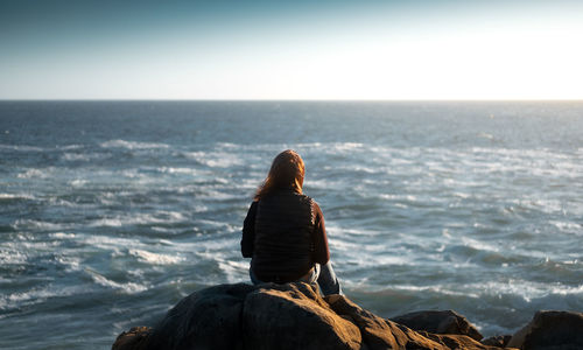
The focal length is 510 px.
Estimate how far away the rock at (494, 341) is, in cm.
544.5
